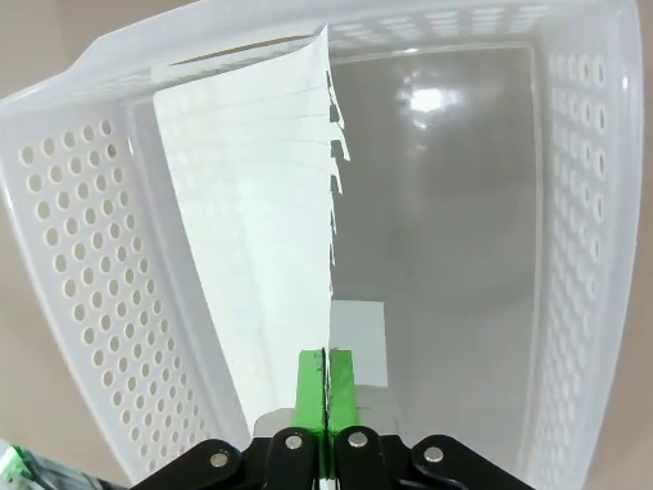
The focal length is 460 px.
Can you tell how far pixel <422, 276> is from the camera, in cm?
approx. 20 cm

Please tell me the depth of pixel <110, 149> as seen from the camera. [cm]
approx. 20 cm

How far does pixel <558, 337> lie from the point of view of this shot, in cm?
approx. 17 cm

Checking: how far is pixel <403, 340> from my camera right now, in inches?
approx. 8 in

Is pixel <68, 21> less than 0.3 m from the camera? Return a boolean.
true

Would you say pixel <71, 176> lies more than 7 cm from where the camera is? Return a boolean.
true

